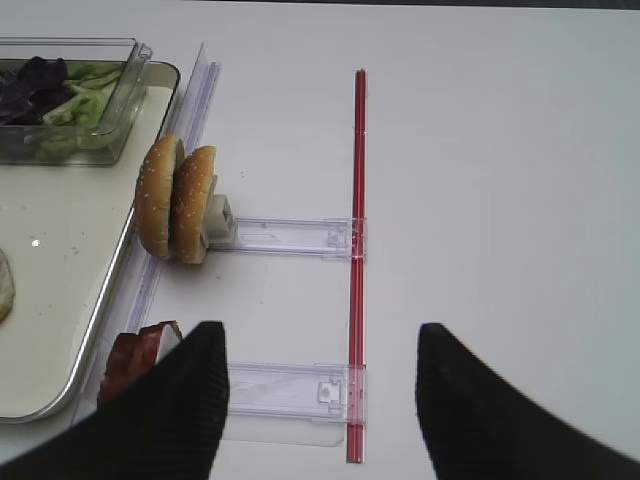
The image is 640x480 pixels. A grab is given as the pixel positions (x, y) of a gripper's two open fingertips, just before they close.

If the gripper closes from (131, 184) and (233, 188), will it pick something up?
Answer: Yes

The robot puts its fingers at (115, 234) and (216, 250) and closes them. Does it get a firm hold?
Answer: No

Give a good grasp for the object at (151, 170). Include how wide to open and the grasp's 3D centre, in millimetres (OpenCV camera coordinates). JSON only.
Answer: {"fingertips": [[132, 187], [230, 198]], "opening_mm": 73, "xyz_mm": [-103, -23, 355]}

